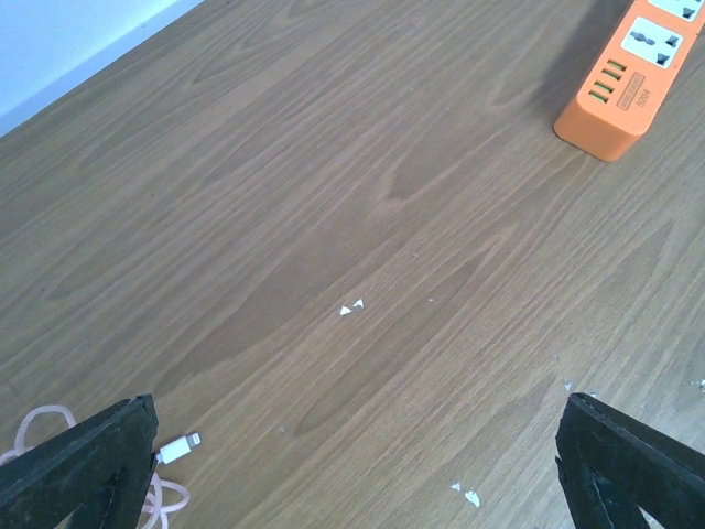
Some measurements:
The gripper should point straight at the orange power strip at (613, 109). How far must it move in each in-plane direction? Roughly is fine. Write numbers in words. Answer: right seventeen centimetres and up five centimetres
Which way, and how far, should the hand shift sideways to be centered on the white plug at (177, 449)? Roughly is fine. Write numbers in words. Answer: left nine centimetres
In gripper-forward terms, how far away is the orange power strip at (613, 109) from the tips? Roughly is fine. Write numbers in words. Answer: twenty-two centimetres
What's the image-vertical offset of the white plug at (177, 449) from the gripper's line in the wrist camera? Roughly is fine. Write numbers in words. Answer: down twelve centimetres
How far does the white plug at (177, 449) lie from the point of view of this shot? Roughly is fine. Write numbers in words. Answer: twenty-three centimetres
